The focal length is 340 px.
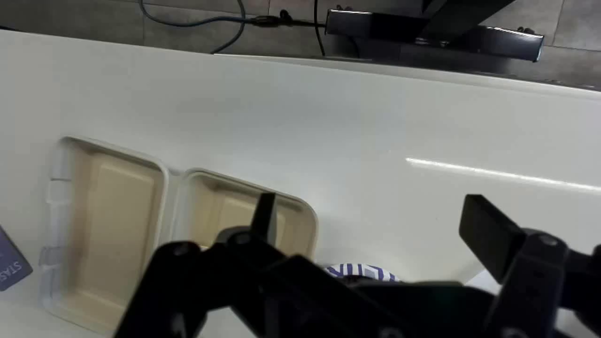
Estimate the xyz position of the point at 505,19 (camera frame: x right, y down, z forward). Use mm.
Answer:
(595, -443, 1014)

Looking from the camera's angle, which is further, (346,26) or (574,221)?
(346,26)

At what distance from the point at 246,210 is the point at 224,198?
2.9 centimetres

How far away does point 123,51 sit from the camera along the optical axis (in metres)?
0.389

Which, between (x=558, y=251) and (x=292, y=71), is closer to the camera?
(x=558, y=251)

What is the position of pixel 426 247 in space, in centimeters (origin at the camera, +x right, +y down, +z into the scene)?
(13.2, 8.3, 37.0)

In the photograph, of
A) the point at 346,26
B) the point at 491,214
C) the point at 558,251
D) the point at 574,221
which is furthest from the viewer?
the point at 346,26

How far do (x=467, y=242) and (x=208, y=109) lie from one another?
307 mm

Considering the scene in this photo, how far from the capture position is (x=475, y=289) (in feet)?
0.312

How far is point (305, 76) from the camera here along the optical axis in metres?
0.360

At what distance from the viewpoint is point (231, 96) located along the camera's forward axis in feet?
1.234

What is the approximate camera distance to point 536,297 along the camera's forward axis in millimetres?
81

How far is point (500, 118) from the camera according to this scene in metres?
0.337

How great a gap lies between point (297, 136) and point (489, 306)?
305mm

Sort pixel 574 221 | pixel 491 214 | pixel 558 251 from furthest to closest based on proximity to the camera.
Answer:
pixel 574 221, pixel 491 214, pixel 558 251

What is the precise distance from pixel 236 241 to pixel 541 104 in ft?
1.123

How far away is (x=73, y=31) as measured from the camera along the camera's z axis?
3.936ft

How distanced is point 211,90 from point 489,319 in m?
0.357

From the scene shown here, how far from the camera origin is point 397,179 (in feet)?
1.189

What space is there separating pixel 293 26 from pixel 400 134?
2.846 ft

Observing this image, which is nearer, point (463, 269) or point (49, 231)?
point (463, 269)

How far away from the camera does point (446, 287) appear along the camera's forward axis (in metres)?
0.095

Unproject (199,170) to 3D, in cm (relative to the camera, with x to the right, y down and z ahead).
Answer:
(-10.5, 0.0, 35.2)
